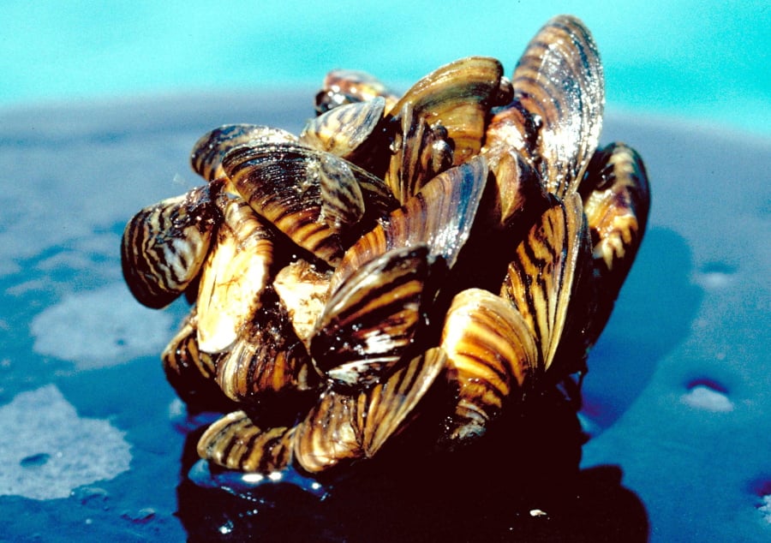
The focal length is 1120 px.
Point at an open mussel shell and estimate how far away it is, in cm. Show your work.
Position in the image: (613, 220)
Edge pixels: (593, 342), (620, 143)
Size in pixels = √((620 - 593)² + (342 - 143)²) = 201 px
Physical size ≈ 2.5 cm
Depth = focal length × physical size / size in pixels = 1120 × 2.5 / 201 = 13.9 cm
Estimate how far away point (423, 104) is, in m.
0.14
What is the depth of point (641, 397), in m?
0.15
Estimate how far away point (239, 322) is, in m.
0.13
